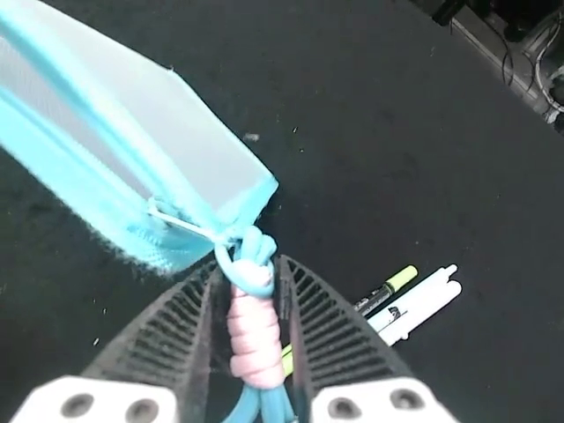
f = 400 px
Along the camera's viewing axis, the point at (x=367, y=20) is 371 millimetres out.
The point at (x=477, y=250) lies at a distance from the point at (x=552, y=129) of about 153 millimetres.
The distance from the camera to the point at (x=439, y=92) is 365 millimetres.
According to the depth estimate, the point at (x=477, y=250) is 331 millimetres from the camera.
